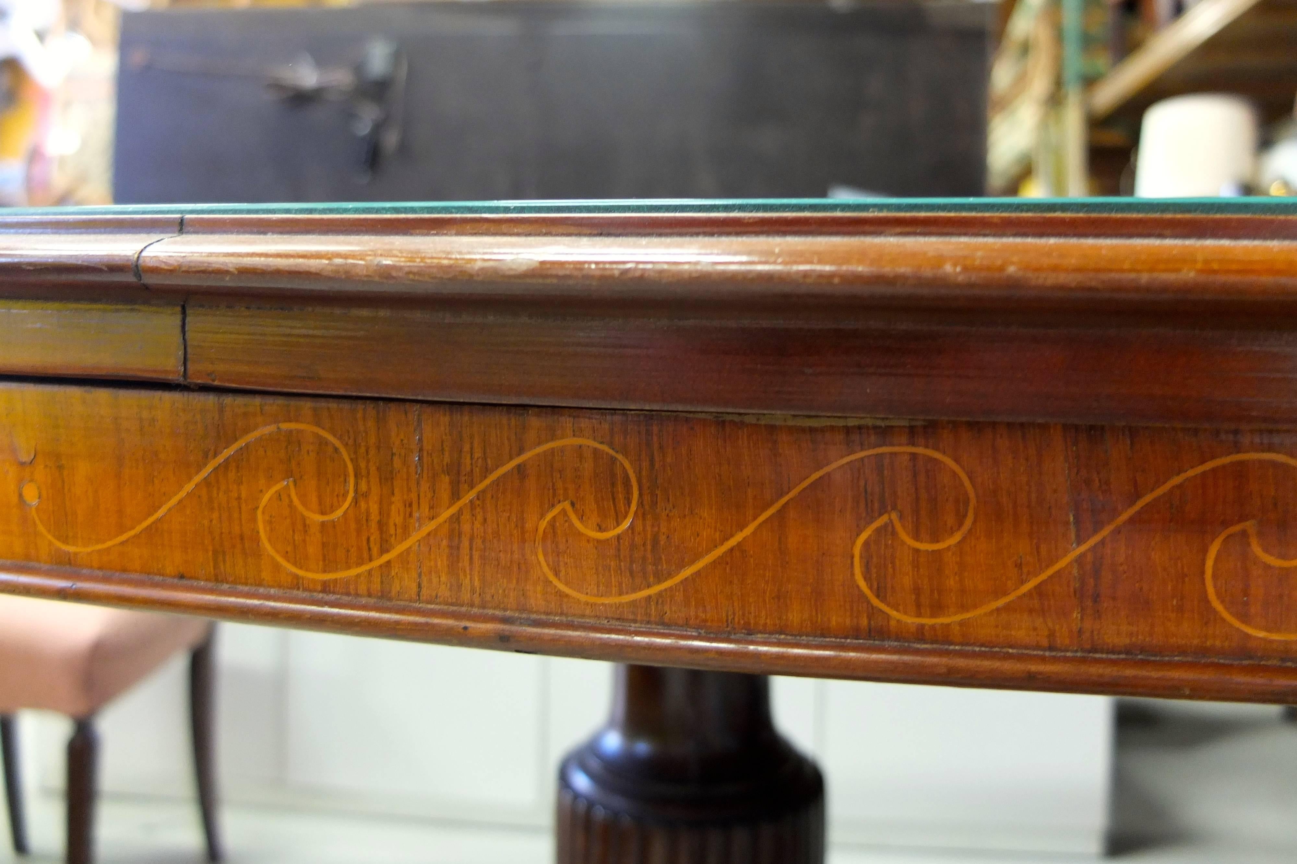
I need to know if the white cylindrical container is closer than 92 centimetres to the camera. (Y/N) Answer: N
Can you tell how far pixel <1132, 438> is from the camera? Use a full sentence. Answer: Relative to the camera, pixel <1132, 438> sits at a depth of 101.2 centimetres.
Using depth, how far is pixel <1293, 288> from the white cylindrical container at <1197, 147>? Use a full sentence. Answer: The direct distance between pixel <1293, 288> and the white cylindrical container at <1197, 147> works out to 94.1 centimetres.
